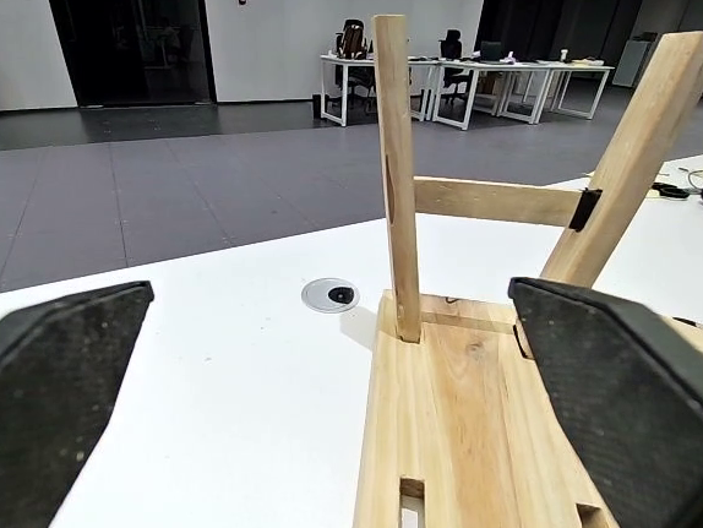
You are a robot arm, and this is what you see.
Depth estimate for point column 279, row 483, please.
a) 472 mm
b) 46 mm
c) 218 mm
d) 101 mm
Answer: c
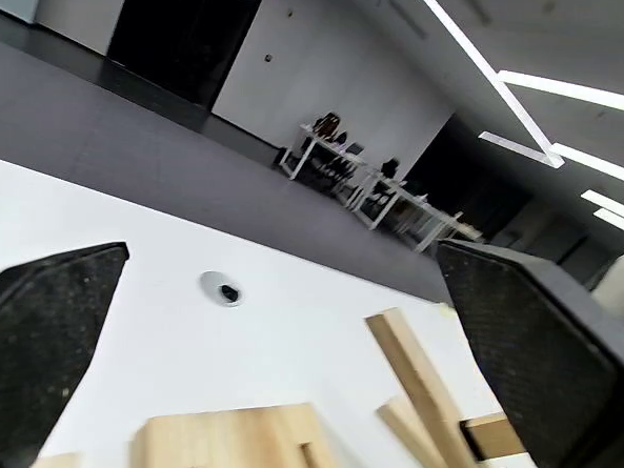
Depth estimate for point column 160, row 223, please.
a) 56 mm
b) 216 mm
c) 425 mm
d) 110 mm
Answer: c
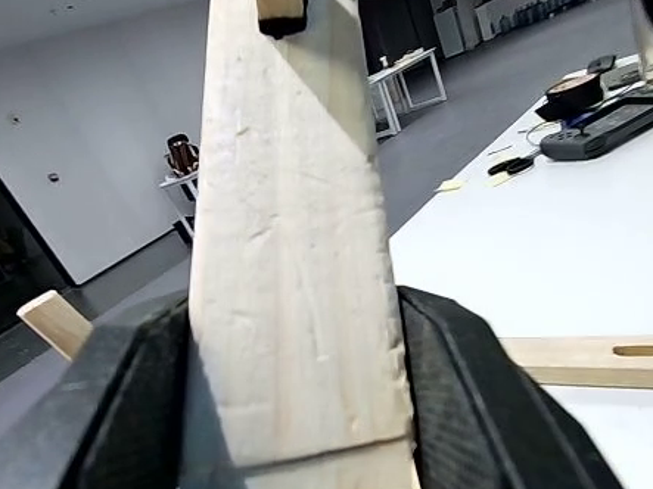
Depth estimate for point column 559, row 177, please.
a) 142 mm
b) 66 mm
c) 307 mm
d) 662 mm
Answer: d
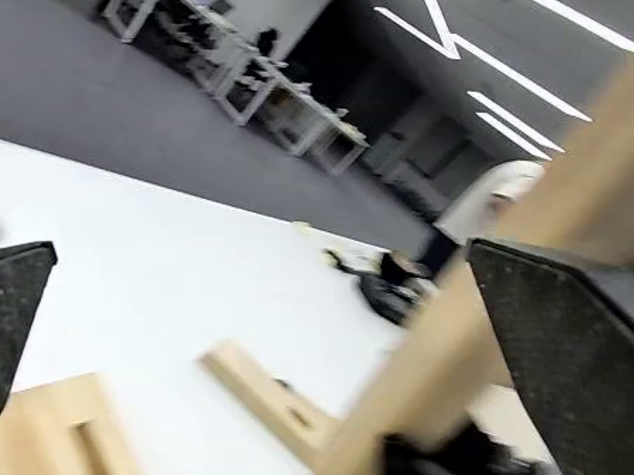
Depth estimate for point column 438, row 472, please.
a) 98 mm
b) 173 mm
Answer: b
